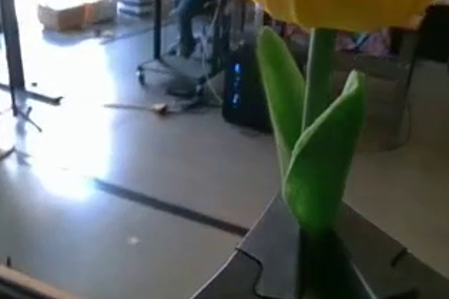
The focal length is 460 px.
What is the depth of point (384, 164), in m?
2.873
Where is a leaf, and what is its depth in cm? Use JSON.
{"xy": [325, 147], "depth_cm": 8.8}
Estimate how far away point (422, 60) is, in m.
4.926
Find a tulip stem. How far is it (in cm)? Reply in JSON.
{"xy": [322, 34], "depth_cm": 9.3}
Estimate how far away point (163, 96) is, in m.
3.499
